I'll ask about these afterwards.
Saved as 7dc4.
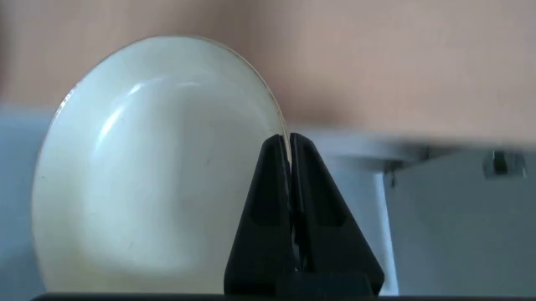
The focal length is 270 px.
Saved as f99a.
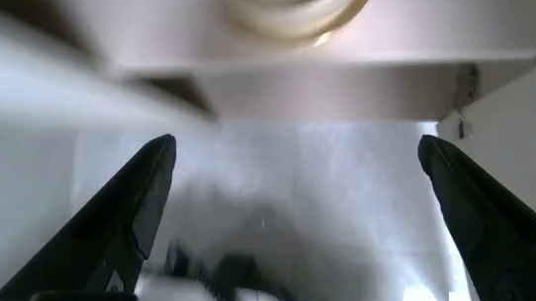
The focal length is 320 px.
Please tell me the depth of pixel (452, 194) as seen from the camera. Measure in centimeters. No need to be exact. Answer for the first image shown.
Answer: 40 cm
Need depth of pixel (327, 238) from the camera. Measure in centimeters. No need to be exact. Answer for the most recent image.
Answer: 69 cm
